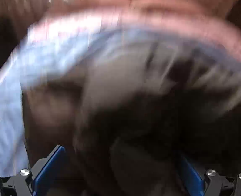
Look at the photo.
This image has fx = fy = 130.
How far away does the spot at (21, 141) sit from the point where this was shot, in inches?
11.2

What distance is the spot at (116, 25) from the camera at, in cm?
66.6

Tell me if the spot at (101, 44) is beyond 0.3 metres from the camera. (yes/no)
Yes.

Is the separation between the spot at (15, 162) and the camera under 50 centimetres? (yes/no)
Yes.

